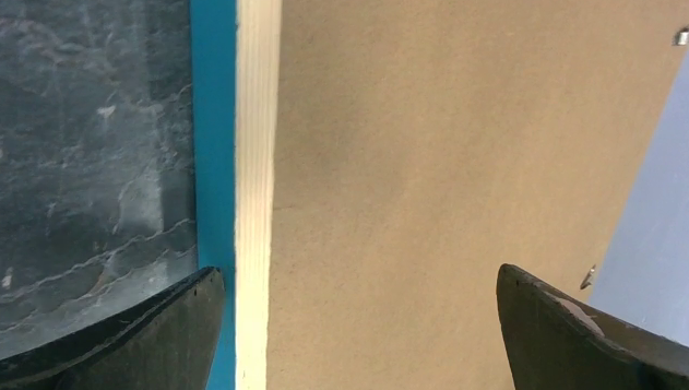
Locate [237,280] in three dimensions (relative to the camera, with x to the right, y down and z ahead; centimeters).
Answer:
(-3.4, 2.7, 15.1)

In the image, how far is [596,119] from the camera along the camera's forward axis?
273mm

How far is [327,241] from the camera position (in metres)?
0.17

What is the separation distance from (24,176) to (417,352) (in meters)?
0.20

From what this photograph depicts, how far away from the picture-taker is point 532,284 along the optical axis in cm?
12.0

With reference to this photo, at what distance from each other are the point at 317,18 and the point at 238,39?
0.03m

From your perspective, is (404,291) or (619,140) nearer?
(404,291)

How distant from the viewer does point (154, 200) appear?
5.57 inches

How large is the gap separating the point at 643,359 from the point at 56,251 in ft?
0.44

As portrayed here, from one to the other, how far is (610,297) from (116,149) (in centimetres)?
69.7

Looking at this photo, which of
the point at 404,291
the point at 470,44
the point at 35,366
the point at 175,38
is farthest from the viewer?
the point at 404,291

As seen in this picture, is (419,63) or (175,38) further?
(419,63)

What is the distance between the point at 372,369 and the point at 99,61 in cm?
17.9

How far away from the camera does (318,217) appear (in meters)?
0.17

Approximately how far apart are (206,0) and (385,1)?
0.183 ft

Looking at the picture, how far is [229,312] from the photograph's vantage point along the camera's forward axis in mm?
156

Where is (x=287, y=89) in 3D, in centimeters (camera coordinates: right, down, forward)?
(-1.6, -3.1, 14.1)

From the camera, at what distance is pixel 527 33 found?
0.20 m

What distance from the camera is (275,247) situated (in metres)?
0.16

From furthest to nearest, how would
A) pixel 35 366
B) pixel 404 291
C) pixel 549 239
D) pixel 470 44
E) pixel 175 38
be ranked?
1. pixel 549 239
2. pixel 404 291
3. pixel 470 44
4. pixel 175 38
5. pixel 35 366

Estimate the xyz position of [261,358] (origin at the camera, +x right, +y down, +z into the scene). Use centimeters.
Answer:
(-3.0, 6.0, 17.2)

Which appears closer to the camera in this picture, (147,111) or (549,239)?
(147,111)

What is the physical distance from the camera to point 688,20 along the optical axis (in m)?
0.30
